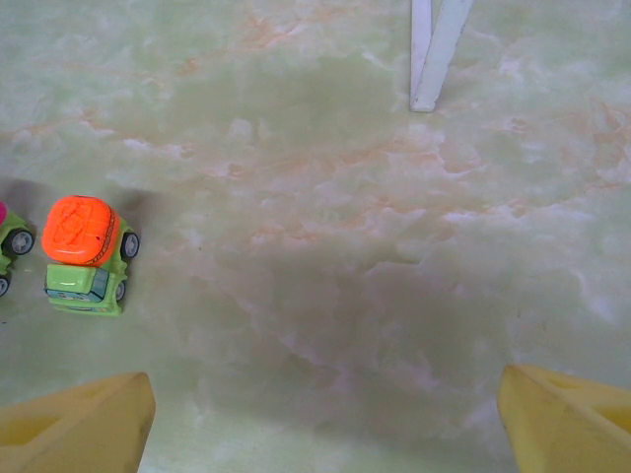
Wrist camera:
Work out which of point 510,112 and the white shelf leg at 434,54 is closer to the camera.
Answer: The white shelf leg at 434,54 is nearer.
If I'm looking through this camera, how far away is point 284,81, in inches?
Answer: Approximately 8.8 inches.
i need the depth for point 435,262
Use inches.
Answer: I'd estimate 7.3 inches.
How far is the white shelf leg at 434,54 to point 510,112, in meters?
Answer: Roughly 0.069 meters in a straight line.
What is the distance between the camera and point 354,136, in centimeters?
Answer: It's roughly 20.9 centimeters from the lens.
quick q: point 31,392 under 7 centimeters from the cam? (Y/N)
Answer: N.
